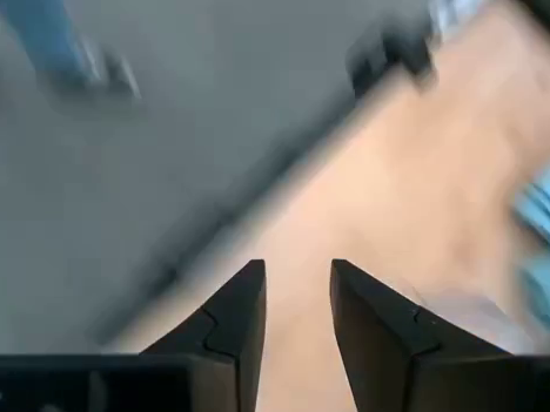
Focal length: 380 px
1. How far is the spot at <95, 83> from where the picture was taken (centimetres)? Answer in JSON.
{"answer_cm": 27}
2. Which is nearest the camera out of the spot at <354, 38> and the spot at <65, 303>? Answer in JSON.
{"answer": "spot at <65, 303>"}
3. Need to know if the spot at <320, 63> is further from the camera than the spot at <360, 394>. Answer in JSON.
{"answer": true}
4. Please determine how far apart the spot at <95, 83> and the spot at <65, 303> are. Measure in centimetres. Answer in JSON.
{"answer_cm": 15}
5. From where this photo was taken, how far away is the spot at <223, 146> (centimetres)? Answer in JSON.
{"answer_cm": 29}
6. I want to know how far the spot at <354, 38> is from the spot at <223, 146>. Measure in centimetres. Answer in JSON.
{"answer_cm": 16}
